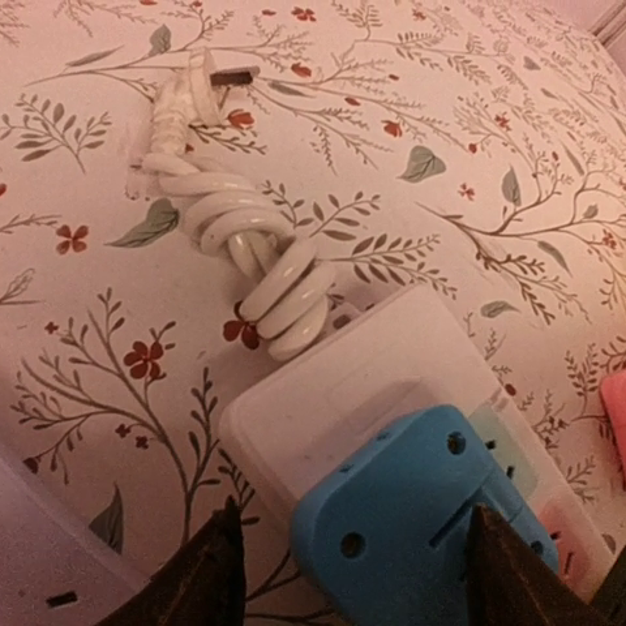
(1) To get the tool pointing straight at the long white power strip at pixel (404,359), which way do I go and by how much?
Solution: right: 0.014 m / up: 0.020 m
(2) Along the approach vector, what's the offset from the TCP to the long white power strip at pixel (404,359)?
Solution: 0.044 m
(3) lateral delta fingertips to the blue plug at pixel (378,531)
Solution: right: 0.005 m
